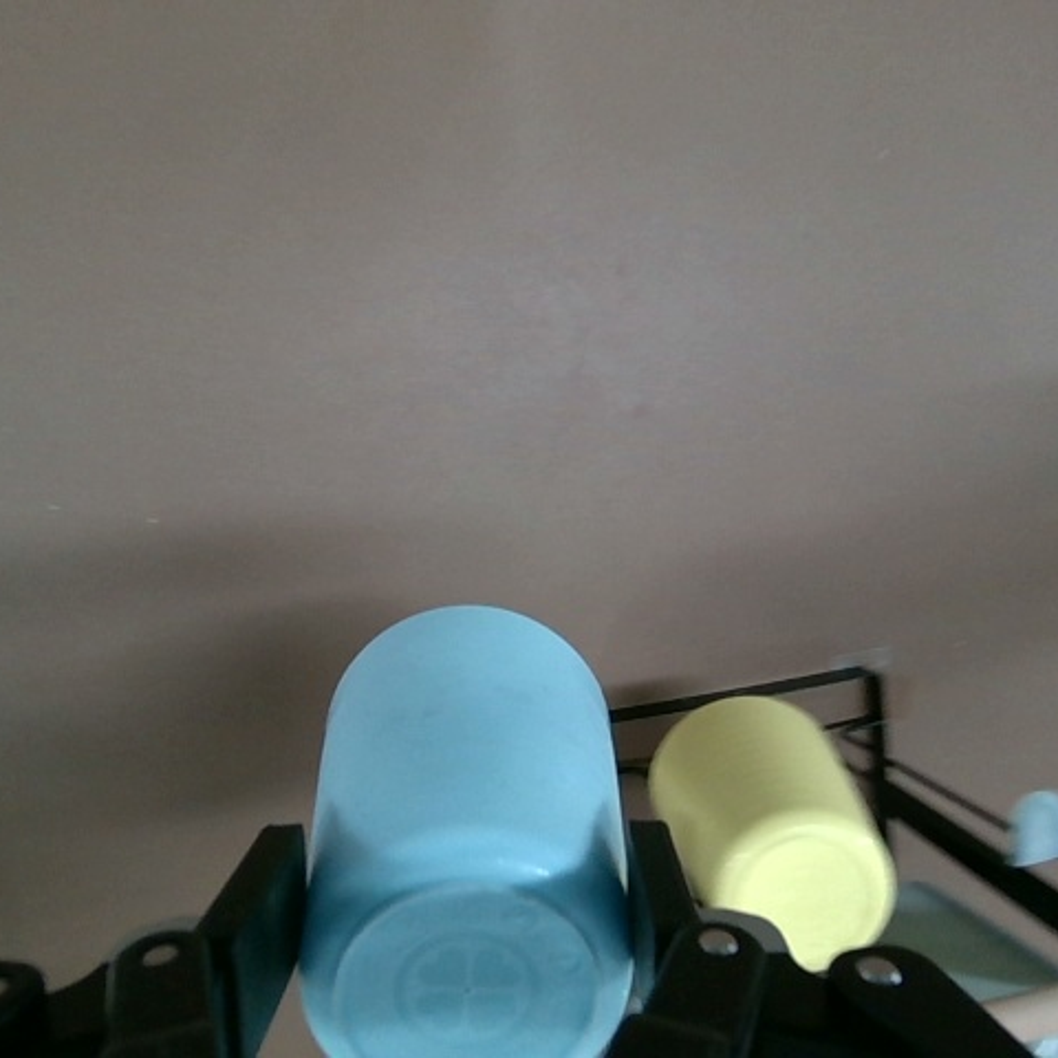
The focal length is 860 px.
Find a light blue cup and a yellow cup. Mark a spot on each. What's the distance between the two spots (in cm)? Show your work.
Light blue cup: at (466, 931), depth ≈ 13.1 cm
Yellow cup: at (761, 805), depth ≈ 28.1 cm
Gap in the image plane ≈ 9.2 cm
Depth gap = 28.1 − 13.1 = 15.0 cm
Straight-line distance = √(gap in the image plane² + depth gap²) = √(9.2² + 15.0²) = 17.6 cm
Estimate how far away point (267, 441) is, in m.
0.378
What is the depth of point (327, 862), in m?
0.142
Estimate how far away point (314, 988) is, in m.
0.135
